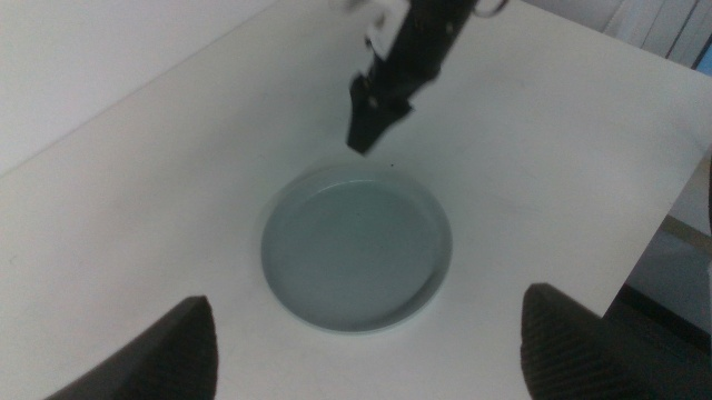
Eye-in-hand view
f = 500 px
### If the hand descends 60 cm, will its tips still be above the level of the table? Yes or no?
no

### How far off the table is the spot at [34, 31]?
14.6 cm

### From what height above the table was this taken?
44.3 cm

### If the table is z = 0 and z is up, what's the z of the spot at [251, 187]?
0.0 cm

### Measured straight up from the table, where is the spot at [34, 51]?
12.7 cm

